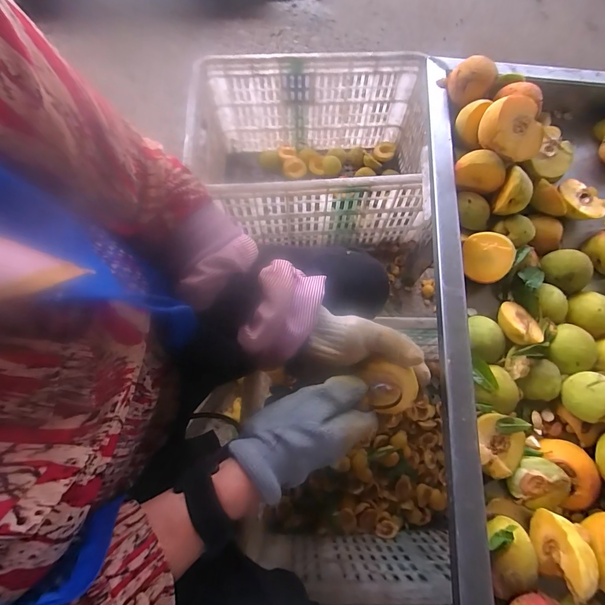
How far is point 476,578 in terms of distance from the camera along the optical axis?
0.273 meters

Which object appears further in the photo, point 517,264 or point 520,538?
point 517,264

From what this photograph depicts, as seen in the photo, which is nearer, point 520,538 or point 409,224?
point 520,538

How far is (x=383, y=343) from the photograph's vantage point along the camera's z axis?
30.6 centimetres

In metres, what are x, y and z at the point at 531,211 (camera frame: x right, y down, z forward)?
(0.293, -0.117, 0.414)

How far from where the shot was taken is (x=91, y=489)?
223 millimetres

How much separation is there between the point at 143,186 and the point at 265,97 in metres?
0.657

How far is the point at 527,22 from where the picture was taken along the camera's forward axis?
45.25 inches

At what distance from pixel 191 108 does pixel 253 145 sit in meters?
0.301

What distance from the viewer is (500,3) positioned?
3.875ft

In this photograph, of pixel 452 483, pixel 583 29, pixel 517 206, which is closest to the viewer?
pixel 452 483

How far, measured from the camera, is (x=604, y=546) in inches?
10.94

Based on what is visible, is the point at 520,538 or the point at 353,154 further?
the point at 353,154

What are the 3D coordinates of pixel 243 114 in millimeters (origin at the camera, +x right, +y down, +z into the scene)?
(-144, -469, 823)

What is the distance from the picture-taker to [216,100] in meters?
0.789

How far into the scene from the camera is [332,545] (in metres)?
0.562

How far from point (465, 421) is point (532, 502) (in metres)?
0.105

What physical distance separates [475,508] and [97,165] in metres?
0.381

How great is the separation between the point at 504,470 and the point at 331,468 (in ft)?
1.119

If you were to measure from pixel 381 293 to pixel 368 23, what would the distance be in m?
1.250

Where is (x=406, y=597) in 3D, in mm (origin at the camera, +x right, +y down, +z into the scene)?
(123, 341, 412)

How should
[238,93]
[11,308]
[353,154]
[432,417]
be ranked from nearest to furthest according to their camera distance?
1. [11,308]
2. [432,417]
3. [238,93]
4. [353,154]

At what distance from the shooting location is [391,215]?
0.696 m
